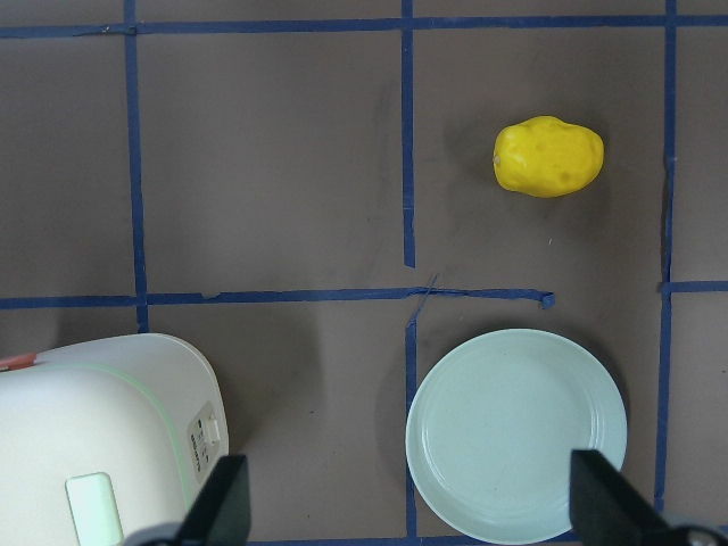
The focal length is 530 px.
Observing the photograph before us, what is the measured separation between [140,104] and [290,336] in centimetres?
24.5

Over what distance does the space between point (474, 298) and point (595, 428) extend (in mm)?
163

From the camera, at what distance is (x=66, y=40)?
457 millimetres

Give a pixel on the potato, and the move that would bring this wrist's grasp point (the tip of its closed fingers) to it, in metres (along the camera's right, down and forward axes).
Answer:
[548,157], offset (0.131, -0.149, 0.259)

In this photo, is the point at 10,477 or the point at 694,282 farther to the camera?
the point at 694,282

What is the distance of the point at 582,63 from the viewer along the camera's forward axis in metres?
0.47

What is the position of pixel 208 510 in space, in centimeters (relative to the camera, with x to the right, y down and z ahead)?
(-3.6, 5.3, 11.6)

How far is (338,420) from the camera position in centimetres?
49.1

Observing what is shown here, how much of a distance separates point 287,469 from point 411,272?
0.22 metres

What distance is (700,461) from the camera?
499 mm

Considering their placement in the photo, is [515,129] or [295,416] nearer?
[515,129]

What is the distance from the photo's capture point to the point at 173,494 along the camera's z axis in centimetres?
32.2

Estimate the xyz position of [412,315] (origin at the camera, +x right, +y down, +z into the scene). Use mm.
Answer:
(38, 43, 484)

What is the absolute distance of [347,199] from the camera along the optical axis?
0.47 meters

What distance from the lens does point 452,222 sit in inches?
18.79

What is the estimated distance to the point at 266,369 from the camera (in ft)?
1.59

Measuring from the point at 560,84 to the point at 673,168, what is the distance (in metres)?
0.13

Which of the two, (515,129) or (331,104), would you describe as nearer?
(515,129)
